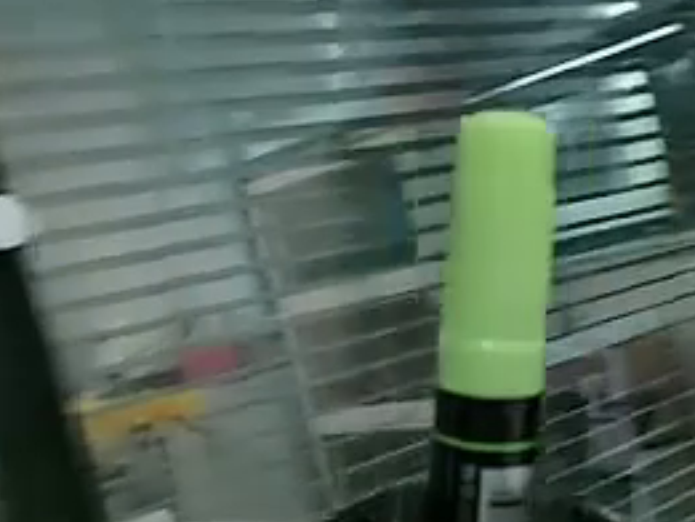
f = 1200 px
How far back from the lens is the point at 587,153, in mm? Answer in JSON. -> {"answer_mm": 1029}
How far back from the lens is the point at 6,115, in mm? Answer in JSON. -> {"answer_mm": 720}
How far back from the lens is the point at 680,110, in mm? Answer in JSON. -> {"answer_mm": 1102}
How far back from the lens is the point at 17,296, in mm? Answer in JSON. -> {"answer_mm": 706}
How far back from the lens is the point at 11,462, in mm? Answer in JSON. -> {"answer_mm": 712}
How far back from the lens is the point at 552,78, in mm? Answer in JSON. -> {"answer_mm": 1009}
